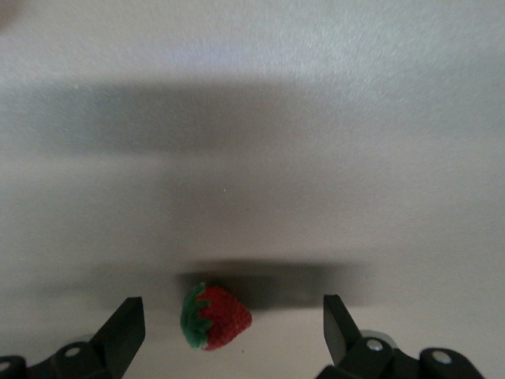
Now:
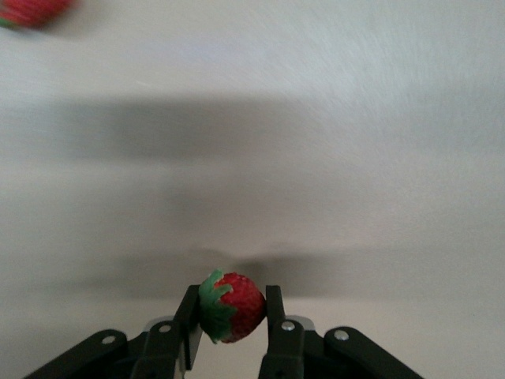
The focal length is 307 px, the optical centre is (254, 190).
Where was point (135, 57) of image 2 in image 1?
[70, 61]
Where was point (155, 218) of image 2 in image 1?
[108, 234]
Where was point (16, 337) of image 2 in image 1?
out of view
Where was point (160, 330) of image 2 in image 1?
on the gripper
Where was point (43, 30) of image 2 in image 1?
out of view
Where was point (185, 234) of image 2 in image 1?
[141, 250]
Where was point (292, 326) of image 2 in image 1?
on the gripper
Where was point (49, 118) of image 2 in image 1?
out of view
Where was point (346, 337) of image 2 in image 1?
on the gripper
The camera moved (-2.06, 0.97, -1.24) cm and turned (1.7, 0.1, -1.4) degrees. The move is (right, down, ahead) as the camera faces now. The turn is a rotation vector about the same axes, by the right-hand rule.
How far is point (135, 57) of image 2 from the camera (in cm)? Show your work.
Same point in image 1: (70, 61)
Lens distortion: small
Corrected for the turn = (70, 61) rotated by (-1.7, -0.1, 1.4) degrees = (75, 67)
Shift in x = 75 - 135 = -60 px
Pixels from centre = 75 - 254 = -179 px
Depth = (focal length * move right - pixels from centre * move ahead) / shift = (307 * (-2.06) - (-179) * (-1.24)) / (-60) = (-632.42 - 221.96) / (-60) = -854.38 / (-60) = 14.2 cm
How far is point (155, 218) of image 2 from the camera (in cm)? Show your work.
Same point in image 1: (108, 234)
Lens distortion: small
Corrected for the turn = (108, 234) rotated by (-1.7, -0.1, 1.4) degrees = (106, 240)
Shift in x = 106 - 155 = -49 px
Pixels from centre = 106 - 254 = -148 px
Depth = (focal length * move right - pixels from centre * move ahead) / shift = (307 * (-2.06) - (-148) * (-1.24)) / (-49) = (-632.42 - 183.52) / (-49) = -815.94 / (-49) = 16.7 cm
